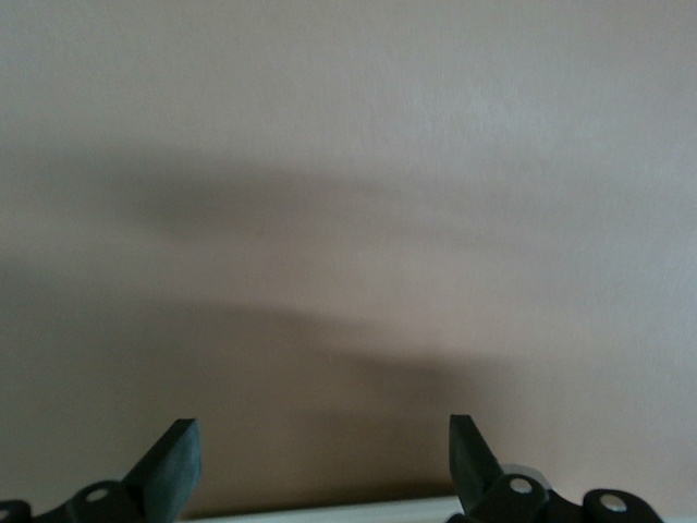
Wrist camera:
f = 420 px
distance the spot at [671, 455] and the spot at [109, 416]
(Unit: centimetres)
about 37.0 cm
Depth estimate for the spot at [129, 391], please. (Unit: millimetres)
about 250 mm
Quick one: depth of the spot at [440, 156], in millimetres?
about 226 mm
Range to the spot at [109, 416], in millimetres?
about 253 mm
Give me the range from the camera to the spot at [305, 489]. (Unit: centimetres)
about 27.6 cm
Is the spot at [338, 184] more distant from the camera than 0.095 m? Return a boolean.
true
